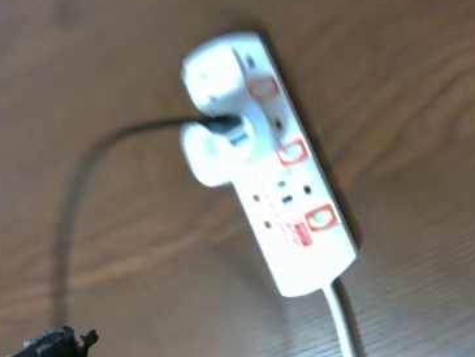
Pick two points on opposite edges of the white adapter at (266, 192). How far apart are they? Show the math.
Physical size ≈ 21.3 cm
Opposite edges: (201, 46), (311, 291)
Size in pixels = √((311 − 201)² + (291 − 46)²) = 269 px
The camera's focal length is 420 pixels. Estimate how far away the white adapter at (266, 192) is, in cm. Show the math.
Depth = focal length × physical size / size in pixels = 420 × 21.3 / 269 = 33.3 cm
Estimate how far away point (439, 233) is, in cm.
32.2
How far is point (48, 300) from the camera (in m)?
0.429
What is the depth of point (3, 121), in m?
0.436
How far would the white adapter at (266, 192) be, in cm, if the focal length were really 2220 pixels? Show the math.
Depth = focal length × physical size / size in pixels = 2220 × 21.3 / 269 = 175.8 cm
